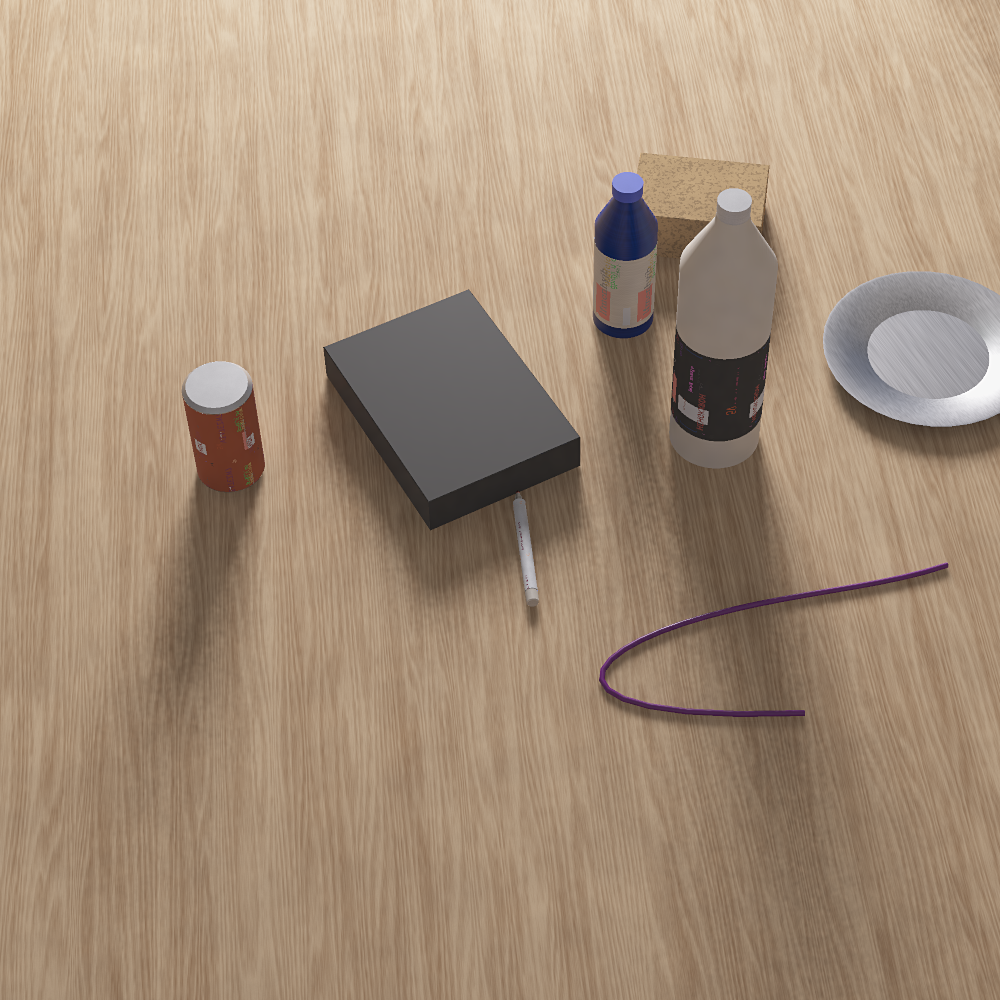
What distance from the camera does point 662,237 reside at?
228.5cm

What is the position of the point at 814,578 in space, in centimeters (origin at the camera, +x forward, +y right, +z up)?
(203.8, 29.2, -7.3)

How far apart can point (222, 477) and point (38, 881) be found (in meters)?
0.438

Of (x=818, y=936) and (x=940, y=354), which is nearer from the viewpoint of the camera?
(x=818, y=936)

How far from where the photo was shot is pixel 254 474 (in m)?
2.109

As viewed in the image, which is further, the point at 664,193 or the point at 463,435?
the point at 664,193

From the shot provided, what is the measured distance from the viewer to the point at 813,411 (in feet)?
7.112

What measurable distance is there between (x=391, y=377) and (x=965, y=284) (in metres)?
0.603

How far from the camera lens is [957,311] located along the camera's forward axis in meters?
2.241

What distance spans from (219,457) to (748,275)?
0.526m

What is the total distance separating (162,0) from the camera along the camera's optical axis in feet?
8.511

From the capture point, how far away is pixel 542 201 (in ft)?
7.758

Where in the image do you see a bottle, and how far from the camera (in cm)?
(722, 337), 198.2 cm

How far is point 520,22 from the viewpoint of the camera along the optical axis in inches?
100.64

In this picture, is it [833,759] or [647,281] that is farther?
[647,281]

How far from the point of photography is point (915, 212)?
2343 millimetres

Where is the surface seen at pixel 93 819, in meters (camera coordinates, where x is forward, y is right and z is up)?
(1.888, -0.350, -0.275)

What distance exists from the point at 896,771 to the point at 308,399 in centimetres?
69.3
